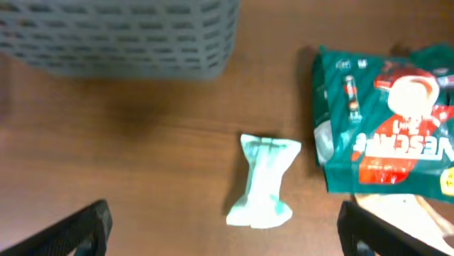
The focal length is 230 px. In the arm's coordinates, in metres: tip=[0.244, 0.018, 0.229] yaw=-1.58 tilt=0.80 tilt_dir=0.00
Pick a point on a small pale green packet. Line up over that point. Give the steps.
Small pale green packet: pixel (264, 181)
Going straight down, the gripper lands at: (227, 215)
Gap right in the picture ≈ 0.048 m
Gap up in the picture ≈ 0.041 m
Picture right, in the arm's axes = (cos(yaw), sin(yaw)) = (cos(-1.58), sin(-1.58)) = (-0.009, -1.000)
Picture up, in the arm's axes = (-sin(yaw), cos(yaw)) = (1.000, -0.009)
Move = gap right × picture right + gap up × picture up = 0.048 × (-0.009, -1.000) + 0.041 × (1.000, -0.009) = (0.041, -0.048) m
Goal = tip + move = (0.244, 0.018) + (0.041, -0.048) = (0.285, -0.030) m
Distance to move = √(0.041² + (-0.048)²) = 0.063 m
Lined up before the move (within 0.02 m)? 0.063 ≥ 0.02, so no
